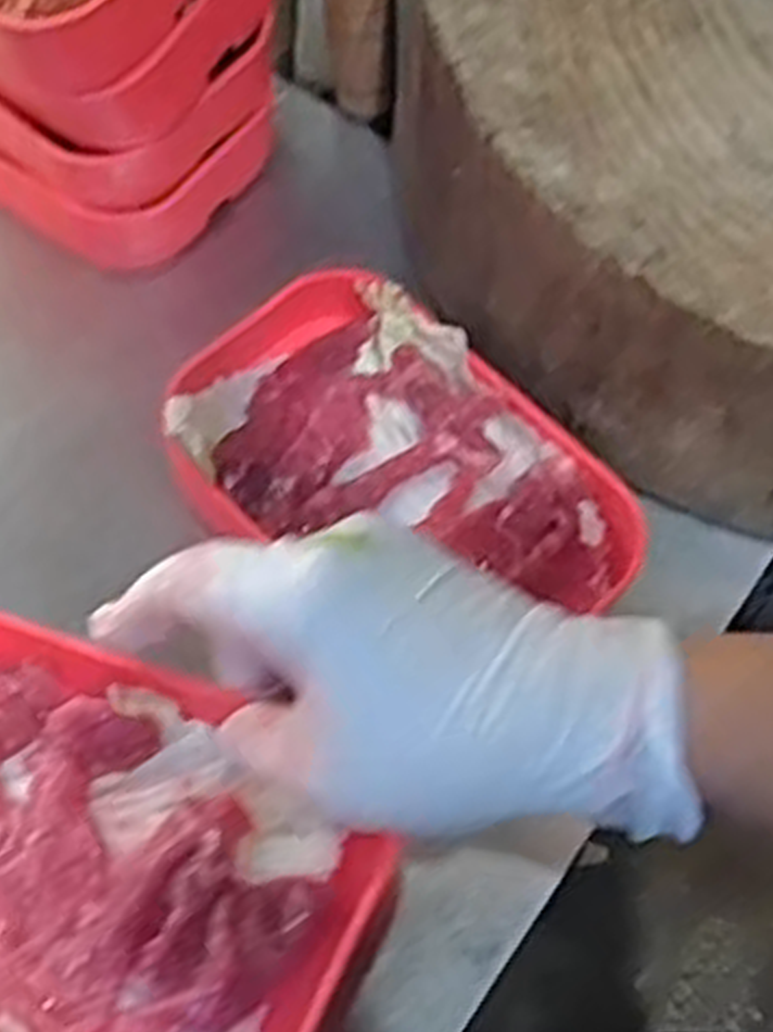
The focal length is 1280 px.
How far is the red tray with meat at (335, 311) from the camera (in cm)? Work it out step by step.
Edge pixels: (160, 414), (643, 512)
Physical size ~ 20.1 cm
Apparent size = sqrt((643 - 160)**2 + (512 - 414)**2) = 493 px
Distance = focal length * physical size / apparent size = 1280 * 20.1 / 493 = 52.2 cm
